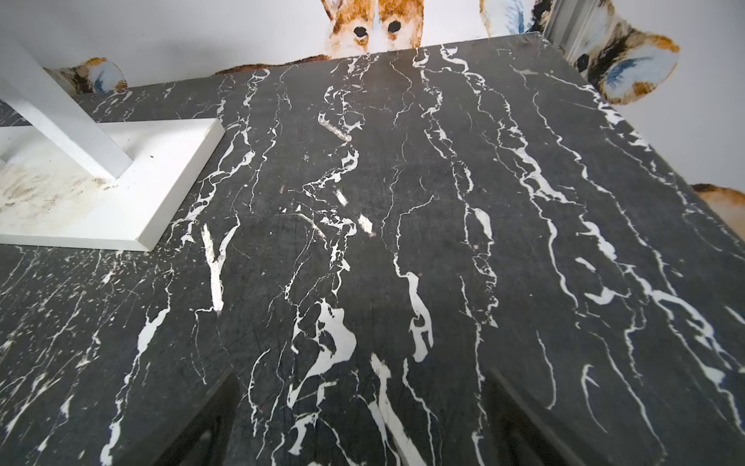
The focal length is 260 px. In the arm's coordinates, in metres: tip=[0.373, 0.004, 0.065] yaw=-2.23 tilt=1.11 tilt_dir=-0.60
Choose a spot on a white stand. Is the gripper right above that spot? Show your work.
White stand: at (94, 186)
Spot straight below the gripper: (373, 404)
Gap right in the picture ~ -0.257 m
Gap up in the picture ~ 0.160 m
Picture right, in the arm's axes = (cos(yaw), sin(yaw)) = (cos(-2.23), sin(-2.23)) = (-0.612, -0.790)
Picture up, in the arm's axes = (-sin(yaw), cos(yaw)) = (0.790, -0.612)
Move = gap right * picture right + gap up * picture up = -0.257 * (-0.612, -0.790) + 0.160 * (0.790, -0.612) = (0.284, 0.105) m
New position = tip + move = (0.373, 0.004) + (0.284, 0.105) = (0.657, 0.109) m
Length of the move = sqrt(0.284**2 + 0.105**2) = 0.303 m
Lined up (within 0.02 m)? 0.303 >= 0.02, so no
